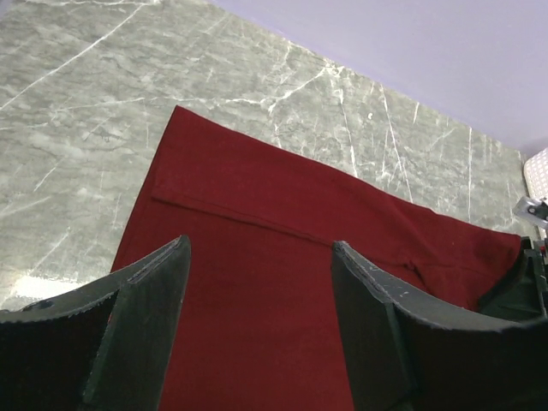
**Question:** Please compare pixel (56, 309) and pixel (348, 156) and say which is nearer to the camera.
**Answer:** pixel (56, 309)

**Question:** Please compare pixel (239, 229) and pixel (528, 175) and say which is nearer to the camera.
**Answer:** pixel (239, 229)

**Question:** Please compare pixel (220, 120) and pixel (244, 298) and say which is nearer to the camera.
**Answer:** pixel (244, 298)

